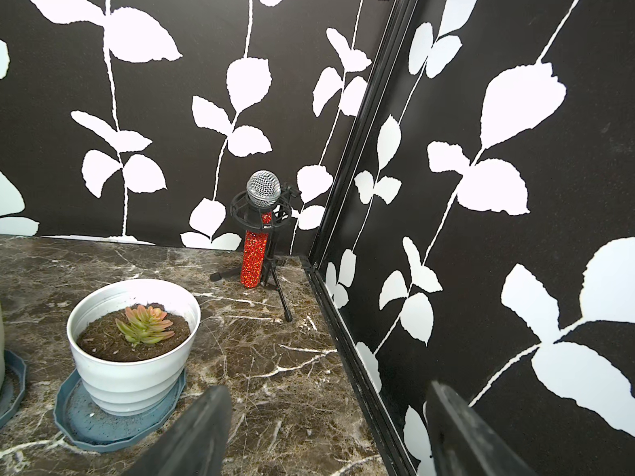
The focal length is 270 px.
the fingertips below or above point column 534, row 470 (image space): above
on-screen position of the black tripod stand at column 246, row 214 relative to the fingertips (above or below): above
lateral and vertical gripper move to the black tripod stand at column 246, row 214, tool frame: 4.9 inches to the left, 2.6 inches down
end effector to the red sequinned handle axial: 14.9 inches
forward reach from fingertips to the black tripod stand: 13.1 inches
